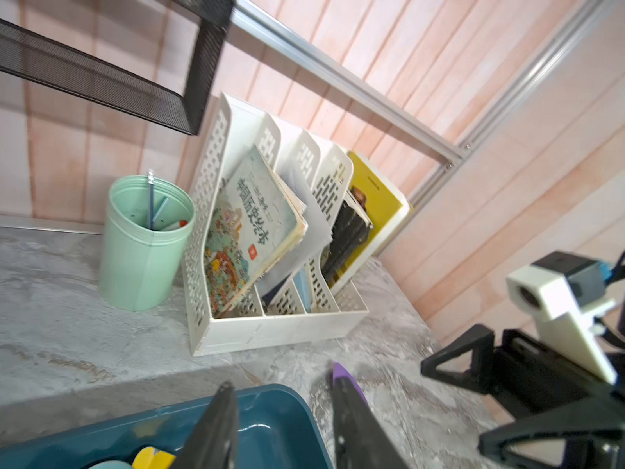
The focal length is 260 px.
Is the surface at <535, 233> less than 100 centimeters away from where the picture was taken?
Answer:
yes
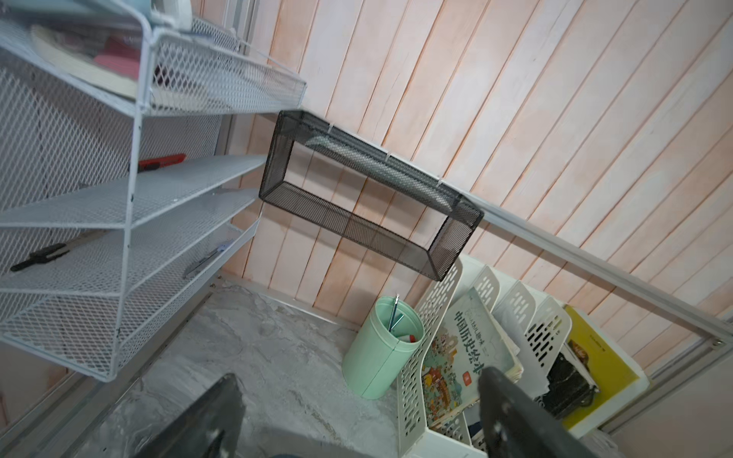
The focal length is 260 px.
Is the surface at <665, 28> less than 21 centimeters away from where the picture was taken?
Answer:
no
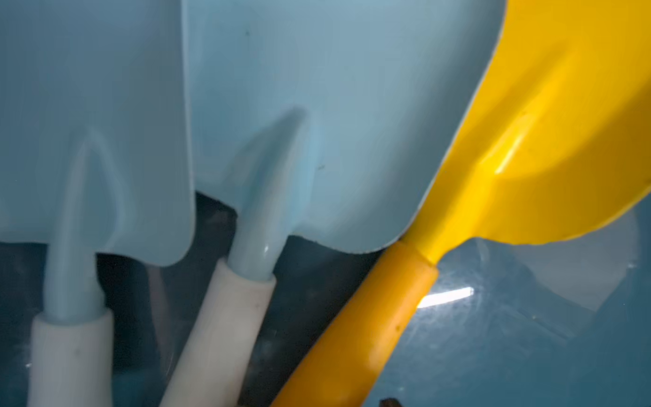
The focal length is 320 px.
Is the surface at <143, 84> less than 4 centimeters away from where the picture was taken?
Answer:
no
